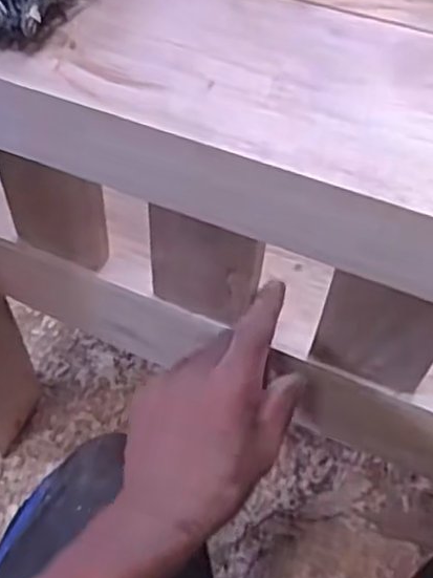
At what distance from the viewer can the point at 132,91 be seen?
11.27 inches

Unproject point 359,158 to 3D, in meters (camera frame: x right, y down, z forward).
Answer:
(0.052, -0.047, 0.270)

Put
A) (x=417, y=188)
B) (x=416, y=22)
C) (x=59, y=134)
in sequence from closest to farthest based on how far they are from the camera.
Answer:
1. (x=417, y=188)
2. (x=59, y=134)
3. (x=416, y=22)

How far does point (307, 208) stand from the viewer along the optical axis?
0.274m

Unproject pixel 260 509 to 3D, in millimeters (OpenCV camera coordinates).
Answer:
(49, 251, 871)

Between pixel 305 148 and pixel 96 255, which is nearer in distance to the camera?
pixel 305 148

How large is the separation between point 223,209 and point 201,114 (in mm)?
38

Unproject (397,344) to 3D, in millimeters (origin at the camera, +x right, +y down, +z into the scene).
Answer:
(109, 33, 459)

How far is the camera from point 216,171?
279mm

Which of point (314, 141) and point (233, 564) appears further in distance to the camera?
point (233, 564)

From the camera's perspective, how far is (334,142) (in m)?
0.274

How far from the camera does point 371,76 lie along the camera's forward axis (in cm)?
29.3

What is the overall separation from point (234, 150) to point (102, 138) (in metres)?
0.057

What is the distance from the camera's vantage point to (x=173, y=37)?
12.06 inches

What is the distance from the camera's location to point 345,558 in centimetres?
84.0

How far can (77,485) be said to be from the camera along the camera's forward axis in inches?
23.52

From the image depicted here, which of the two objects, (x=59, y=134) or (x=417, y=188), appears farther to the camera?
(x=59, y=134)

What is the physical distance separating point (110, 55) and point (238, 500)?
10.79 inches

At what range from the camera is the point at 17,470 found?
0.878 metres

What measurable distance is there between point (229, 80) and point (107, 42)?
0.056 metres

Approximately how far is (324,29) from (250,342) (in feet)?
0.721

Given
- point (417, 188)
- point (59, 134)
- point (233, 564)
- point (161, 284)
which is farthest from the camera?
point (233, 564)

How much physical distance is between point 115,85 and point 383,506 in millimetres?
703
